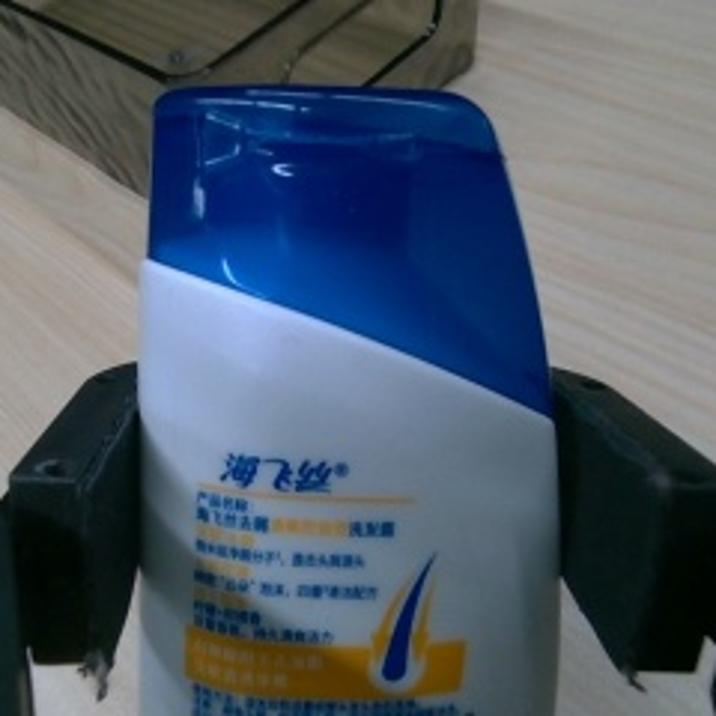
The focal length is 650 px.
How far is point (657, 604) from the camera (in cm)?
6.9
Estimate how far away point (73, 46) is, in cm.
21.9
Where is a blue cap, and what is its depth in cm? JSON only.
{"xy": [332, 201], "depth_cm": 7.7}
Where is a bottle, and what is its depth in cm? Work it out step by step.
Location: (350, 484)
Endpoints: (141, 401), (547, 401)
Size in pixels = 547 - 141 = 406 px
Real size ≈ 4.9 cm
Distance from the camera = focal length * real size / size in pixels = 650 * 4.9 / 406 = 7.8 cm
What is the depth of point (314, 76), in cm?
21.8
